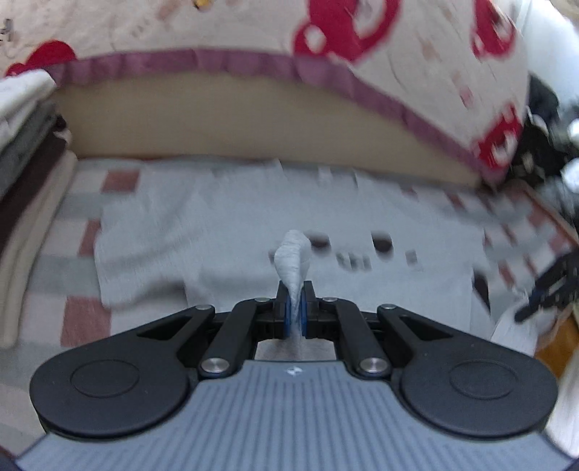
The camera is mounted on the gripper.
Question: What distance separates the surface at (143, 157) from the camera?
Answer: 430 mm

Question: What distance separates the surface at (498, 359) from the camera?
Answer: 54 mm

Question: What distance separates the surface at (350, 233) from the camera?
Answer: 455 mm

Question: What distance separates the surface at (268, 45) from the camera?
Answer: 324 mm

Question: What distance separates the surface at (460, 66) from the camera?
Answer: 434 mm

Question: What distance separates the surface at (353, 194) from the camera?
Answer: 544 mm

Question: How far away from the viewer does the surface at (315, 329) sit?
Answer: 103 mm

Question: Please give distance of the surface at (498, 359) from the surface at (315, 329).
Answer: 70 mm

